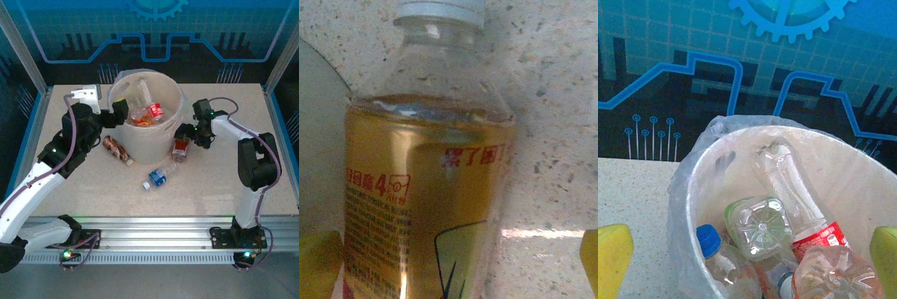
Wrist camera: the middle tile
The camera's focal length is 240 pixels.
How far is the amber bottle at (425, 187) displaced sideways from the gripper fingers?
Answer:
Left 1.0 cm
